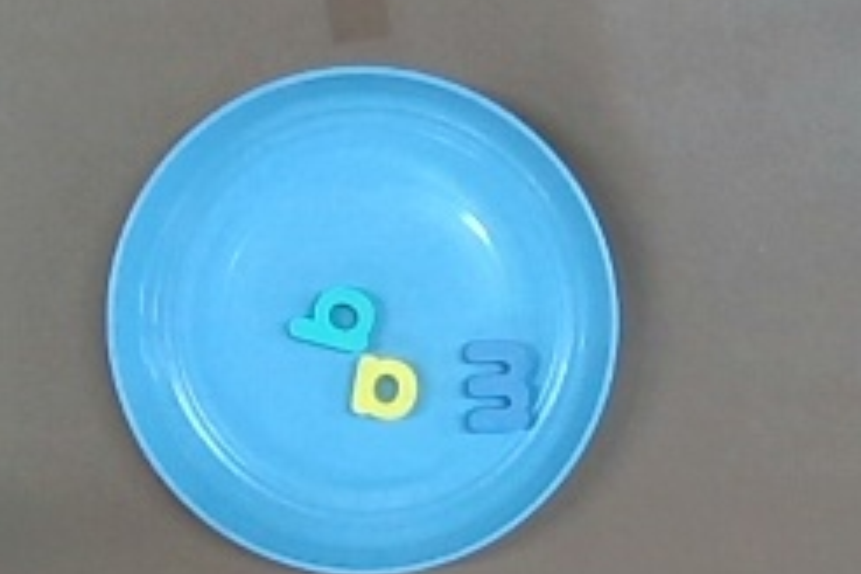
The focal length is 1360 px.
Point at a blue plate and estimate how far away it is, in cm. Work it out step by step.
Location: (362, 281)
Endpoints: (182, 501), (544, 140)
Size in pixels = √((544 − 182)² + (501 − 140)²) = 511 px
True size ≈ 20.0 cm
Depth = focal length × true size / size in pixels = 1360 × 20.0 / 511 = 53.2 cm
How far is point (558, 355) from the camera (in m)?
0.54
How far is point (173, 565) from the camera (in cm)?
55.8
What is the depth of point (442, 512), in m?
0.55
